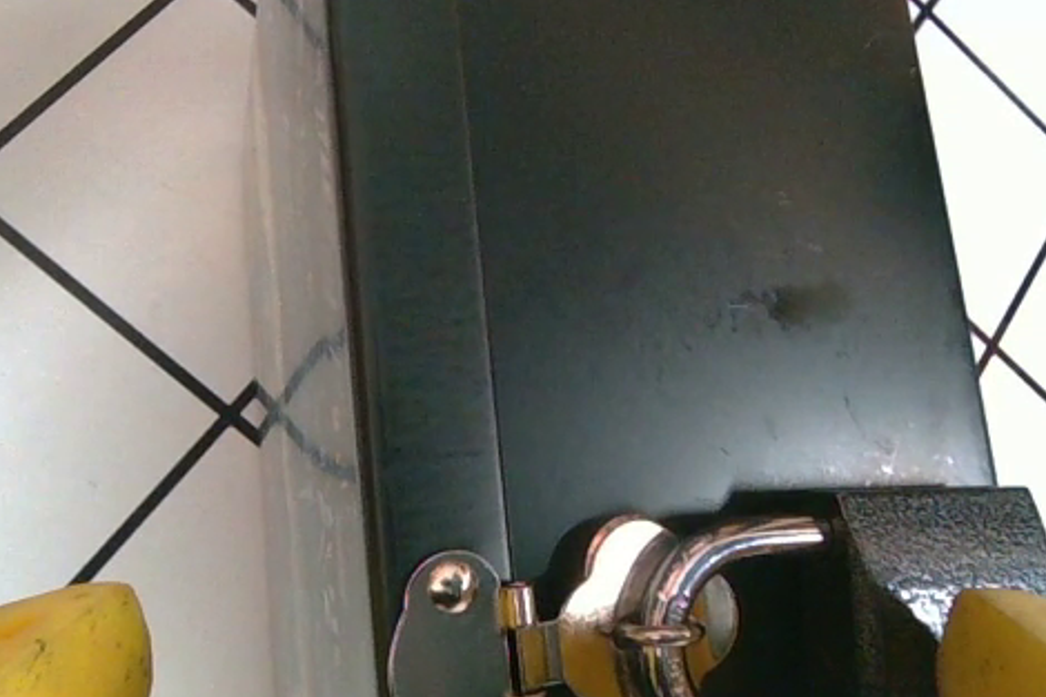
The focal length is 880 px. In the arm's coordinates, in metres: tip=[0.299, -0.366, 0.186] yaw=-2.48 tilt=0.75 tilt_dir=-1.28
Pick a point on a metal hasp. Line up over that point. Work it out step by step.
Metal hasp: pixel (650, 622)
Going straight down, the gripper lands at: (543, 631)
Offset right in the image ≈ 0.010 m
Offset up in the image ≈ 0.001 m
Image right, in the arm's axes = (cos(yaw), sin(yaw)) = (cos(-2.48), sin(-2.48)) = (-0.789, -0.614)
Image up, in the arm's axes = (-sin(yaw), cos(yaw)) = (0.614, -0.789)
Move = offset right · image right + offset up · image up = 0.010 · (-0.789, -0.614) + 0.001 · (0.614, -0.789) = (-0.007, -0.007) m
Target = tip + move = (0.299, -0.366) + (-0.007, -0.007) = (0.292, -0.373) m
Length of the move = √((-0.007)² + (-0.007)²) = 0.010 m
Lined up to begin with (within 0.02 m)? 0.010 < 0.02, so yes
